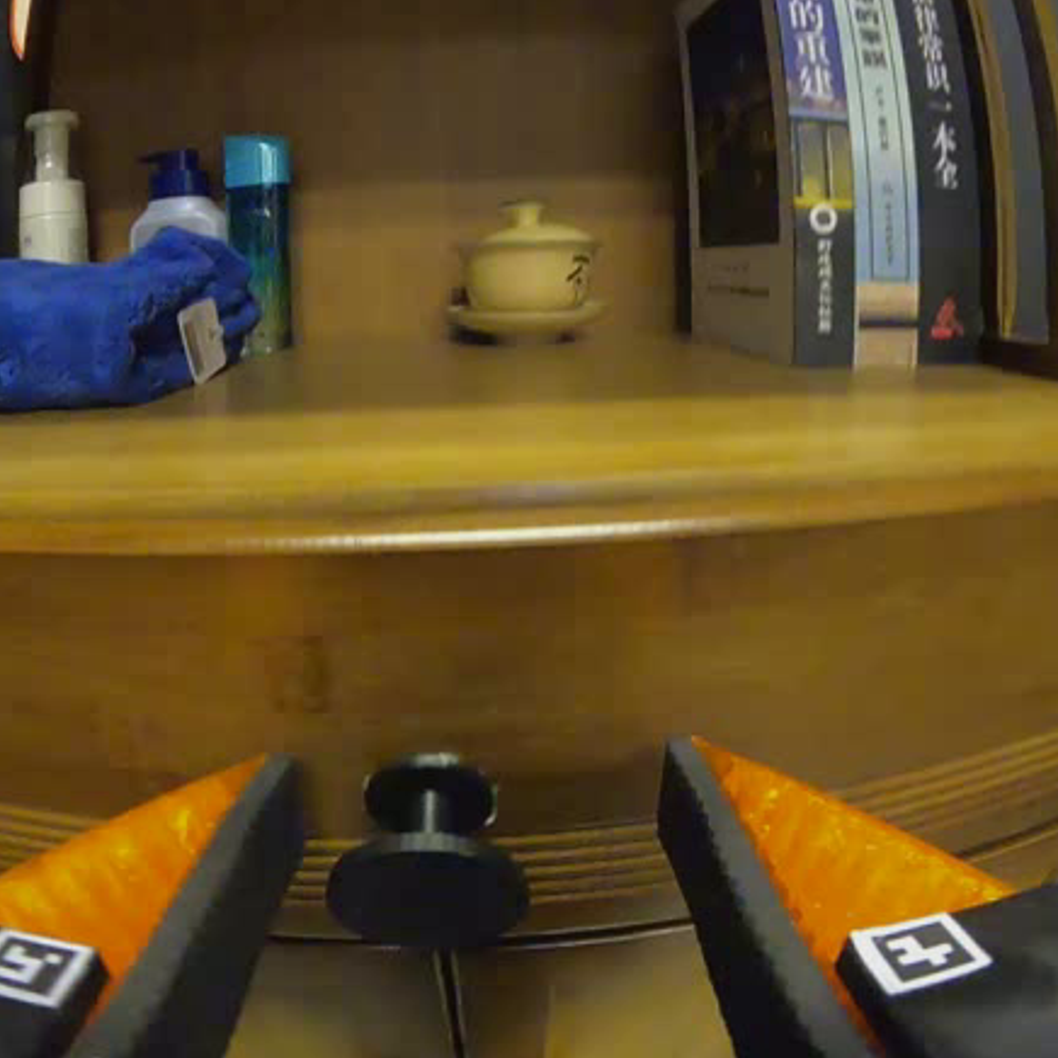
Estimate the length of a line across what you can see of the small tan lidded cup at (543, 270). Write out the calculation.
Actual span: about 7.4 cm
Endpoints: (464, 270), (590, 270)
Span in the image = 590 - 464 = 126 px
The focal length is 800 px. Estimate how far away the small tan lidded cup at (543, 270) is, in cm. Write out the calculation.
Depth = focal length * actual span / span in the image = 800 * 7.4 / 126 = 47.0 cm
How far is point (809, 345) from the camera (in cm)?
34.3
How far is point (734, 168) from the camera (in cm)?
39.7
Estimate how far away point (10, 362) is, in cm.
26.5
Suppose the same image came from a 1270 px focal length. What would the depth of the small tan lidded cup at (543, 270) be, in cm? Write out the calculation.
Depth = focal length * actual span / span in the image = 1270 * 7.4 / 126 = 74.6 cm
